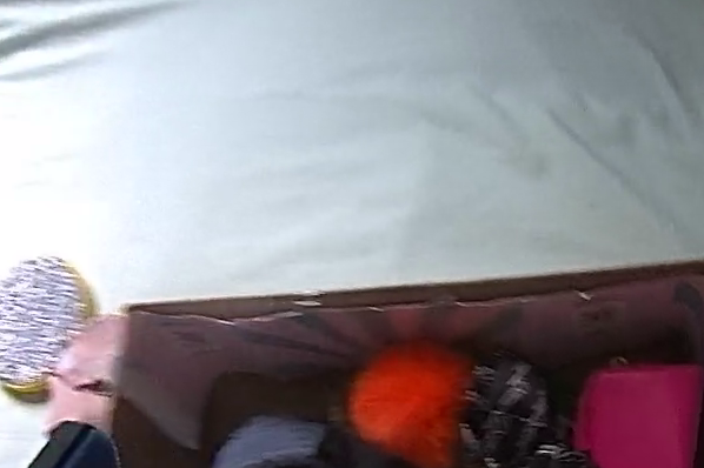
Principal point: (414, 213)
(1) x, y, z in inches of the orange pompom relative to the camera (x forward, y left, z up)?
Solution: (13.6, 0.1, -3.2)
